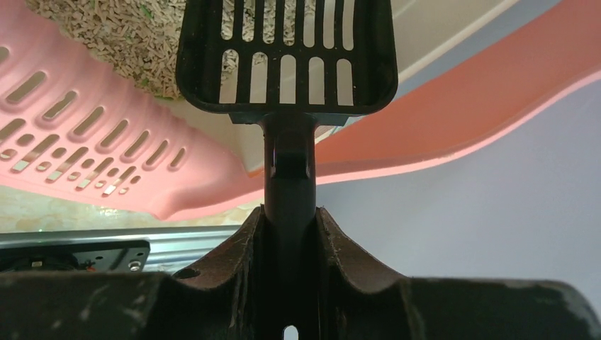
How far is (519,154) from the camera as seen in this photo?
25.2cm

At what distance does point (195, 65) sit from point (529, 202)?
0.267 metres

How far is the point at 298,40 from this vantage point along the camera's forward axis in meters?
0.150

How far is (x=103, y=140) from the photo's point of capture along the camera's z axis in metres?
0.142

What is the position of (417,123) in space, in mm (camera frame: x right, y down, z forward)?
(74, -31, 193)

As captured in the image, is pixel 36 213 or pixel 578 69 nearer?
pixel 578 69

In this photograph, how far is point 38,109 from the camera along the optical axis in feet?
0.389

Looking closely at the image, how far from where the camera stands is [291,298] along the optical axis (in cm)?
11.6

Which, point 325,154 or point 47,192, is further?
point 325,154

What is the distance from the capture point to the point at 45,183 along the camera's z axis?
14.1 centimetres

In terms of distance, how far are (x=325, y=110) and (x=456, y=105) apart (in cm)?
10.0

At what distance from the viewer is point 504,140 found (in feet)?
0.858

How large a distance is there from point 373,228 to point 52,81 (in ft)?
1.054

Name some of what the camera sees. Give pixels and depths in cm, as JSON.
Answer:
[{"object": "black scoop", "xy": [287, 78], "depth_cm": 15.1}, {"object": "litter box", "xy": [453, 120], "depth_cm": 18.1}, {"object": "rail", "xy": [107, 236], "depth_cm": 31.5}, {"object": "sand", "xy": [107, 29], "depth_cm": 17.4}, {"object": "litter scoop", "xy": [287, 106], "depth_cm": 13.5}]

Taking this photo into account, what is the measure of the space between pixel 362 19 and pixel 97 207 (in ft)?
0.906

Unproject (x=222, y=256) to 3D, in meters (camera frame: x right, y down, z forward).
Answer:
(-0.023, 0.025, 0.089)

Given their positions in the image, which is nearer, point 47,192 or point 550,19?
point 47,192

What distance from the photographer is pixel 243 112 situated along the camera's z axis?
0.135 meters
